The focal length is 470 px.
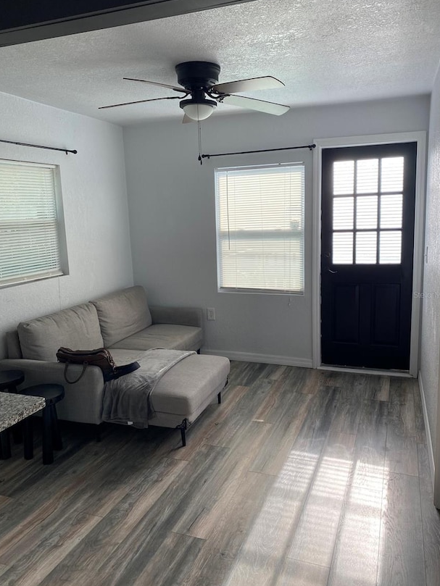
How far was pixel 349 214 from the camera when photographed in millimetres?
4343

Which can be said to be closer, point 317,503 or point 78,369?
point 317,503

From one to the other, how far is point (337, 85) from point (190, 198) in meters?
1.89

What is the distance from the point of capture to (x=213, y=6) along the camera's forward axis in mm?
1425

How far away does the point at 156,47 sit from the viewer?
2.61m

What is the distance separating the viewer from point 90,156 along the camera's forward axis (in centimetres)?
449

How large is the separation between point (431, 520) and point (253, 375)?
2.33 m

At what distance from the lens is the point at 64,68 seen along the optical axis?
2930mm

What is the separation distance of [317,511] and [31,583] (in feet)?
4.65

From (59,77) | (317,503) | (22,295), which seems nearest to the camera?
(317,503)

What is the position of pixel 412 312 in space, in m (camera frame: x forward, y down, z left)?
(4.24, 0.18, -1.75)

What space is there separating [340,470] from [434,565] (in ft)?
2.72

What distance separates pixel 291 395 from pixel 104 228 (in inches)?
97.0

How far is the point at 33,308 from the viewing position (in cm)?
385

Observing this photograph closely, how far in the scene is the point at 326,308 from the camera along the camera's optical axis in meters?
4.57

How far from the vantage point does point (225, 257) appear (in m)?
4.92

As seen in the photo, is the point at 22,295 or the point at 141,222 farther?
the point at 141,222

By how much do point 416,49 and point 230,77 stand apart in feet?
3.89

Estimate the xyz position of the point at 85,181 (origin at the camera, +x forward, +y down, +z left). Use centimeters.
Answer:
(442, -106, 127)

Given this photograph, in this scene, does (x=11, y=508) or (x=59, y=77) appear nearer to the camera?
(x=11, y=508)

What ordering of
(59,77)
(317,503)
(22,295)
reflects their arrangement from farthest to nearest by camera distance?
(22,295) → (59,77) → (317,503)

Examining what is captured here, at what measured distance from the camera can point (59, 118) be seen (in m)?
4.06

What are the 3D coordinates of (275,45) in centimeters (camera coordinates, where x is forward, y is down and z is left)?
(265, -140, -32)
